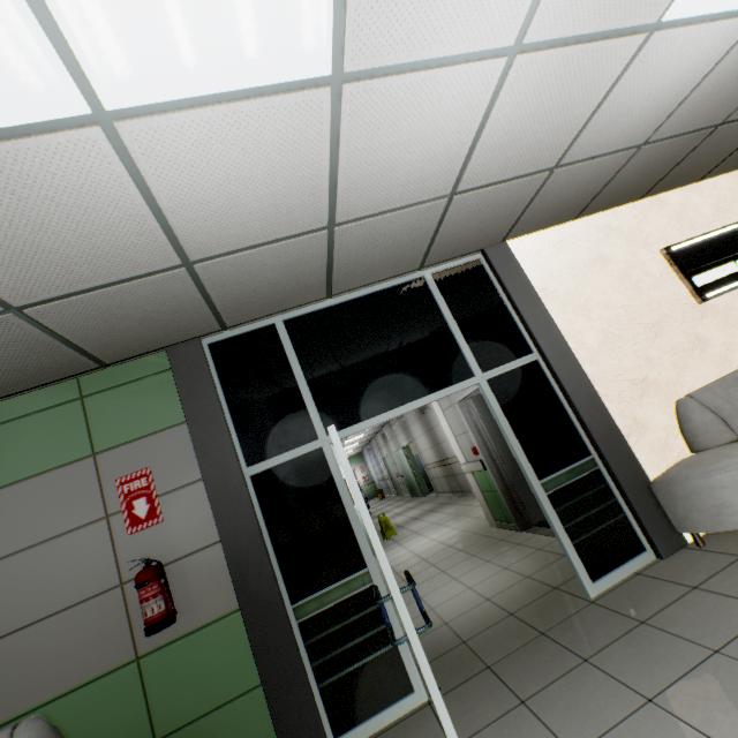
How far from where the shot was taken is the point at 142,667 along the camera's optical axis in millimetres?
2543

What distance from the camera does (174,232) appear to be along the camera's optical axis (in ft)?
6.98

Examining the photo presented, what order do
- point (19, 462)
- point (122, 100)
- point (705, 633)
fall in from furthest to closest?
1. point (19, 462)
2. point (705, 633)
3. point (122, 100)

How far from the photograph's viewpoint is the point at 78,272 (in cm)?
212

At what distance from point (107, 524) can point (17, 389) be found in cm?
129

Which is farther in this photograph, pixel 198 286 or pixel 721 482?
pixel 721 482

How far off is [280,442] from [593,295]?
3571 millimetres

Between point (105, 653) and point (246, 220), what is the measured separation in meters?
3.07

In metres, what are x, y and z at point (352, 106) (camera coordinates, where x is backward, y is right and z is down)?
(-1.86, -0.08, -1.32)

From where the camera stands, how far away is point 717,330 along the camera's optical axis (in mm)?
4031

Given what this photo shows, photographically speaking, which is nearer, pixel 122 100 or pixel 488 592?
pixel 122 100

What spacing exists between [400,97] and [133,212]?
151cm

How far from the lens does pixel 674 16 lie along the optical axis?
2.15m

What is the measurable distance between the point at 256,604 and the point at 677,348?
467 centimetres

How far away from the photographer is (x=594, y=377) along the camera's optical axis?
12.0ft

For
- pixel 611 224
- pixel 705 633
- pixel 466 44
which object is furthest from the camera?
pixel 611 224

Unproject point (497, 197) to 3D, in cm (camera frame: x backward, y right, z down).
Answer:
(-316, 110, -147)

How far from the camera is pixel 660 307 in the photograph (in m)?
4.04

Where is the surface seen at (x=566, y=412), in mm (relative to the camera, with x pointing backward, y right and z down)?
(-3578, 1918, 419)

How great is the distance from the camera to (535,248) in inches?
161

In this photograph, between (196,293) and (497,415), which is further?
(497,415)

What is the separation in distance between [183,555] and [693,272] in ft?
19.1

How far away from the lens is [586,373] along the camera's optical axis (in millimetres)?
3662
